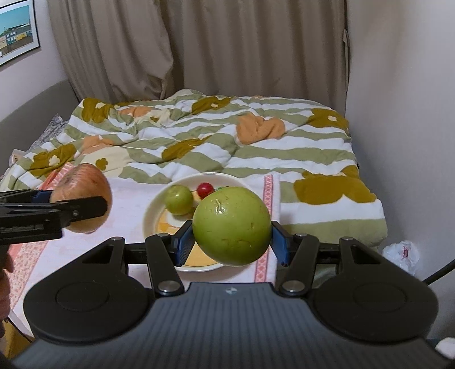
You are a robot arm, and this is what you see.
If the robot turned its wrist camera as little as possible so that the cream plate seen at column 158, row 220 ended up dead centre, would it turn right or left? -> left
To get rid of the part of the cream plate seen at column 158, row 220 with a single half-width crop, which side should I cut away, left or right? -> left
